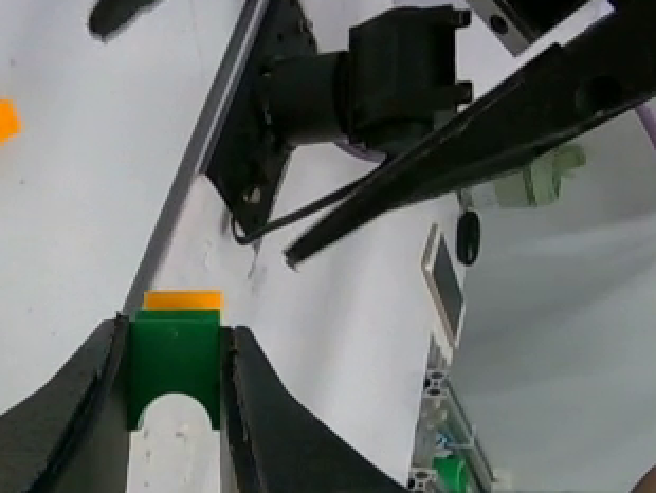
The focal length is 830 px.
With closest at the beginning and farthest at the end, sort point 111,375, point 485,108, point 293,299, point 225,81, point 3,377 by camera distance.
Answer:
point 111,375 → point 485,108 → point 3,377 → point 225,81 → point 293,299

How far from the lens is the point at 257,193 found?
55.8 centimetres

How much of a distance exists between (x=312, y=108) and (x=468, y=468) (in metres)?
0.65

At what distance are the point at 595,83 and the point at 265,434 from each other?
11.2cm

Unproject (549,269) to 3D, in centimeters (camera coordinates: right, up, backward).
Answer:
(33.7, -3.6, -134.3)

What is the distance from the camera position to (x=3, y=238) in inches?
14.19

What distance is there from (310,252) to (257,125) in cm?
37.8

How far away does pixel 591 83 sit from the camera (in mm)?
172

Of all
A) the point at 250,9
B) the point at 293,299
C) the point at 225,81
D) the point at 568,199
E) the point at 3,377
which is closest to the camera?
the point at 3,377

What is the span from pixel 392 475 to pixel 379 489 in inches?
31.65

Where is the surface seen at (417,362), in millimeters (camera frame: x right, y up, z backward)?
(96, -128, -940)

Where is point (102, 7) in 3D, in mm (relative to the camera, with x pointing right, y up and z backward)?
(-54, 57, -192)

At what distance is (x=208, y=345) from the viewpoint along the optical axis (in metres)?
0.13

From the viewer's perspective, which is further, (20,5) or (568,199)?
(568,199)

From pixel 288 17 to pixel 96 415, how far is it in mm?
563

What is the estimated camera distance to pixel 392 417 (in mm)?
853

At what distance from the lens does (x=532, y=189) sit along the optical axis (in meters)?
1.11

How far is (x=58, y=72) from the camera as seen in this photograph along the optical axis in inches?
15.71

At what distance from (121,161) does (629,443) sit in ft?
4.36

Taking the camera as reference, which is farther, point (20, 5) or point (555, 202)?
point (555, 202)

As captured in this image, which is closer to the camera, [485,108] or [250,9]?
[485,108]

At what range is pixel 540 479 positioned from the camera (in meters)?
1.66

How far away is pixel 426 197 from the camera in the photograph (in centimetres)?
19.4
